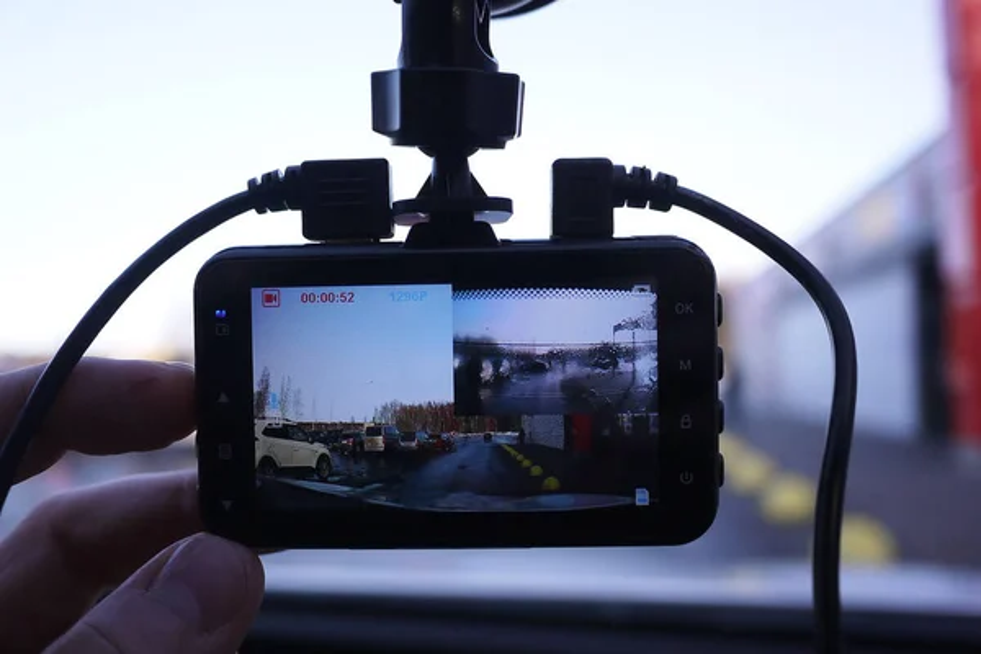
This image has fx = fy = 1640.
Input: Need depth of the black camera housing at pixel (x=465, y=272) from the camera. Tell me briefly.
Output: Maybe 26.9 centimeters.
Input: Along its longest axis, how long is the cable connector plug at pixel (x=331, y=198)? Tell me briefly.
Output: It comes to about 2.4 centimeters.
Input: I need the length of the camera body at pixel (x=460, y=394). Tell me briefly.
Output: Estimated 8.5 centimeters.
